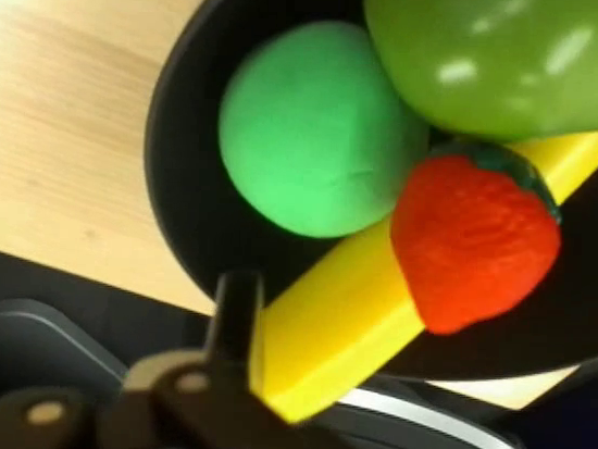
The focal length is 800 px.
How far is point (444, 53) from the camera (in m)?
0.179
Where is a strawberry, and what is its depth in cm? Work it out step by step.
Position in the image: (474, 244)
Edge pixels: (443, 153), (505, 312)
Size in pixels = sqrt((505 - 443)**2 + (312 - 153)**2) = 171 px
Real size ~ 4.3 cm
Depth = focal length * real size / size in pixels = 800 * 4.3 / 171 = 20.1 cm
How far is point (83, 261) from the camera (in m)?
0.338
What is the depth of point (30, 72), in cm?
26.2
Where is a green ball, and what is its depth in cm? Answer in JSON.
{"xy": [322, 129], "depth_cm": 20.7}
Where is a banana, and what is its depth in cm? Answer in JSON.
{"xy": [349, 314], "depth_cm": 23.3}
